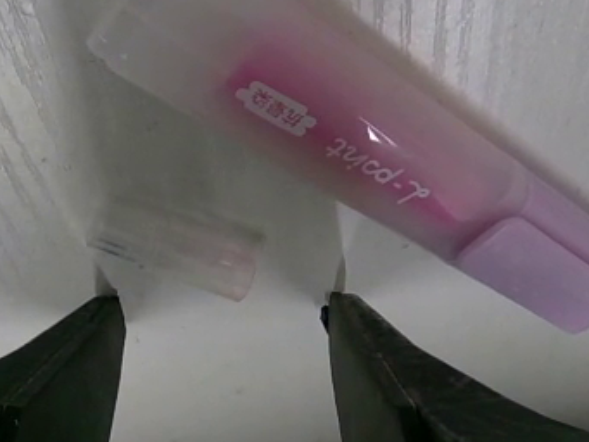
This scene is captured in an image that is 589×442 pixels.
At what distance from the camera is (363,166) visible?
0.364ft

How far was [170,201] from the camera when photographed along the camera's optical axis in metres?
0.128

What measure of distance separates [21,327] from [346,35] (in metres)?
0.096

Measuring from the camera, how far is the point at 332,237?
139mm

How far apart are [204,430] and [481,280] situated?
95 mm

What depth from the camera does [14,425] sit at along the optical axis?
0.260ft

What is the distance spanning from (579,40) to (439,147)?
0.029m

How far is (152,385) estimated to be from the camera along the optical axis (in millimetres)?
169

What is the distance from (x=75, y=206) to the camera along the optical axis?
12.5cm

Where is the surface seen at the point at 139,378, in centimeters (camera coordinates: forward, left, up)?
(16.6, 3.9, -4.0)

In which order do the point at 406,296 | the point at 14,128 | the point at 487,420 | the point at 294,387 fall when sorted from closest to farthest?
the point at 487,420
the point at 14,128
the point at 406,296
the point at 294,387

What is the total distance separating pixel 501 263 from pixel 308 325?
5.0 centimetres

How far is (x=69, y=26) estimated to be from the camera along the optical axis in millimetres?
101

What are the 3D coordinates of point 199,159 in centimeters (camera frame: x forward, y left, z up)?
(12.2, 1.7, 1.1)

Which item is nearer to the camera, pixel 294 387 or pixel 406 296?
pixel 406 296

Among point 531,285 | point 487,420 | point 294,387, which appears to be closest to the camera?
point 487,420

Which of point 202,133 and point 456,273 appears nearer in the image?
point 202,133

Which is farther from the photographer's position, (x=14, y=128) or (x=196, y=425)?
(x=196, y=425)

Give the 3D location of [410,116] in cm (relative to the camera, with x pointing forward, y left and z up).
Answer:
(11.1, -1.8, 1.7)

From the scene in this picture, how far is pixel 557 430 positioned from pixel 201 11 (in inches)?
2.70

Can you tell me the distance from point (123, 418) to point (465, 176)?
0.114 meters

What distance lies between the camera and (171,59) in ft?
0.308

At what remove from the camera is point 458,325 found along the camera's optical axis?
166 millimetres
